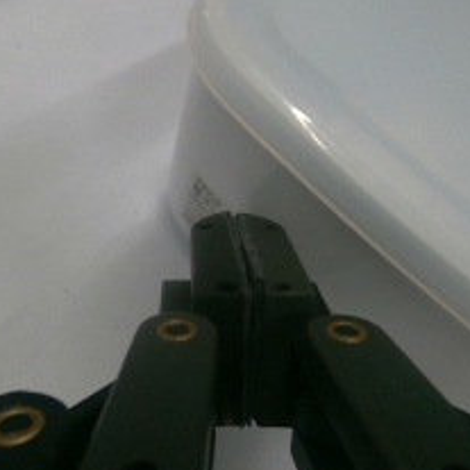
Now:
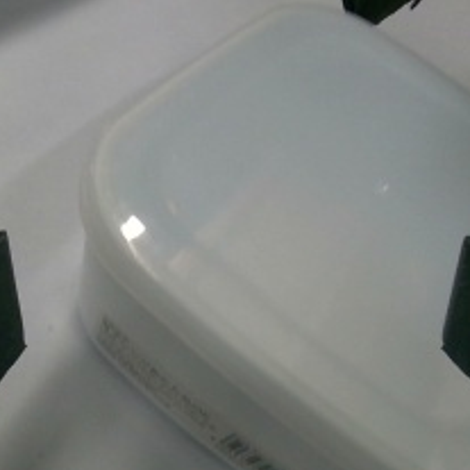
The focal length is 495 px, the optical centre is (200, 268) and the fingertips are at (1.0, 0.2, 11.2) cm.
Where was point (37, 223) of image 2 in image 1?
[123, 122]
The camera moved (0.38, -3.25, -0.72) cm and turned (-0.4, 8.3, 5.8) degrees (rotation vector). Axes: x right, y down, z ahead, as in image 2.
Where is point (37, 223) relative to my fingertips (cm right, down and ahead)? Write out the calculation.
Same point in image 1: (123, 122)
Lens distortion: small
With the camera's turn undone = (123, 122) rotated by (0.4, -8.3, -5.8) degrees = (32, 125)
Shift in y = 125 - 223 = -98 px
Pixels from centre = 125 - 268 = -143 px
Depth = (focal length * move down - pixels from centre * move ahead) / shift = (495 * (-3.25) - (-143) * (-0.72)) / (-98) = (-1608.75 - 102.96) / (-98) = -1711.71 / (-98) = 17.5 cm
Right of the camera = (x - centre x) * depth / focal length = (37 - 200) * 17.5 / 495 = -5.8 cm
Down from the camera = (y - centre y) * depth / focal length = (223 - 268) * 17.5 / 495 = -1.6 cm
Offset = (right, down, depth) - fingertips = (-5.8, -1.6, 17.5) - (1.0, 0.2, 11.2) = (-6.8, -1.8, 6.3) cm
Would closing now pinch that exact spot? no
